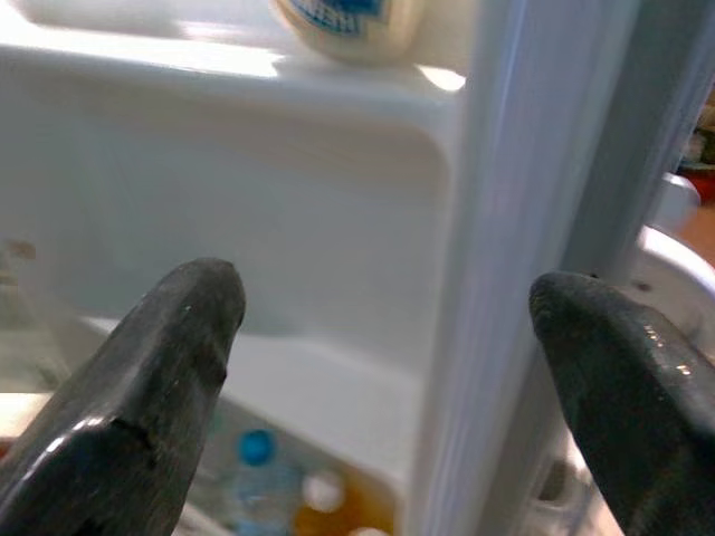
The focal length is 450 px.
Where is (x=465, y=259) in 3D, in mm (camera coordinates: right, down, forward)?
(42, -2, 171)

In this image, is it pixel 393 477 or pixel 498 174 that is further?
pixel 393 477

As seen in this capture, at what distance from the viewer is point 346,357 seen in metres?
0.339

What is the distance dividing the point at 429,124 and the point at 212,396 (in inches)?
5.14

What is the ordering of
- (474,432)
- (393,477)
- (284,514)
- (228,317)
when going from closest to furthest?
(228,317), (474,432), (393,477), (284,514)

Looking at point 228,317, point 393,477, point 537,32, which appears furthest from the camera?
point 393,477

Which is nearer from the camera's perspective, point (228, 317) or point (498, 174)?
point (228, 317)

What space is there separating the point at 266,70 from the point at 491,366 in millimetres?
159

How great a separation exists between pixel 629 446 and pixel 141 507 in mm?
71

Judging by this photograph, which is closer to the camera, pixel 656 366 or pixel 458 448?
pixel 656 366

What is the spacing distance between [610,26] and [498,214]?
0.203ft

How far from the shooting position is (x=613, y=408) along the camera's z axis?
7.1 centimetres

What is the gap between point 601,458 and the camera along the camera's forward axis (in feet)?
0.243

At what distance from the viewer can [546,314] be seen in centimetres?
9.5

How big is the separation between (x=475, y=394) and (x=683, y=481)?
5.41 inches

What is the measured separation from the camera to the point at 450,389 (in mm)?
201

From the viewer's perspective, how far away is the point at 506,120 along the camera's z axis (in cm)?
14.0

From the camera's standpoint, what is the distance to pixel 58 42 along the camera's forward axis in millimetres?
269

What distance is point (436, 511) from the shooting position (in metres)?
0.244

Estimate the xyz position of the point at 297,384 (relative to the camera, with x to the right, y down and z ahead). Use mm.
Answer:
(-43, 92, 342)

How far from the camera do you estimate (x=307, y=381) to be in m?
0.343

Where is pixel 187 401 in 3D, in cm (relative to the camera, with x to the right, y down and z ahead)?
(-2.5, 2.1, 6.8)
